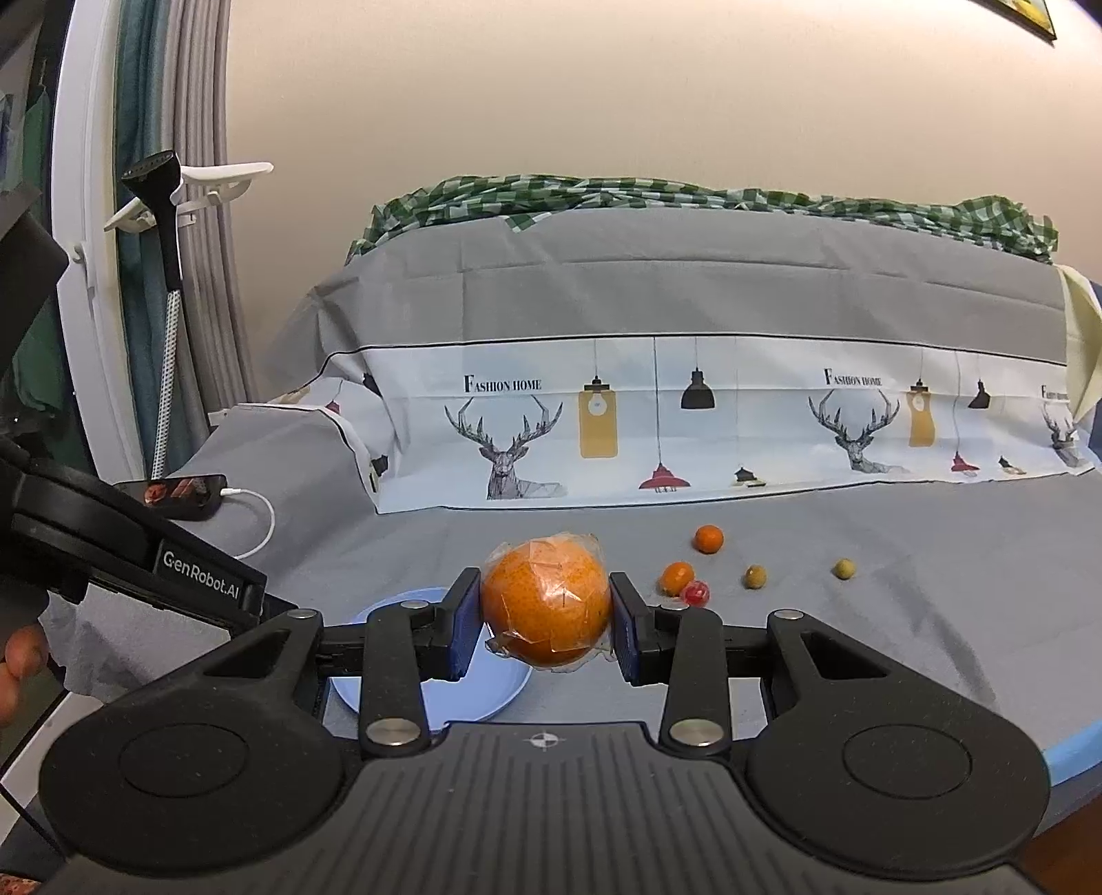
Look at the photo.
<question>Is the orange near x=545, y=597 or the blue plate near x=491, y=681 the nearer one?</question>
<answer>The orange.</answer>
<question>Am I right that the orange near x=545, y=597 is wider than 3 in?</question>
<answer>No.</answer>
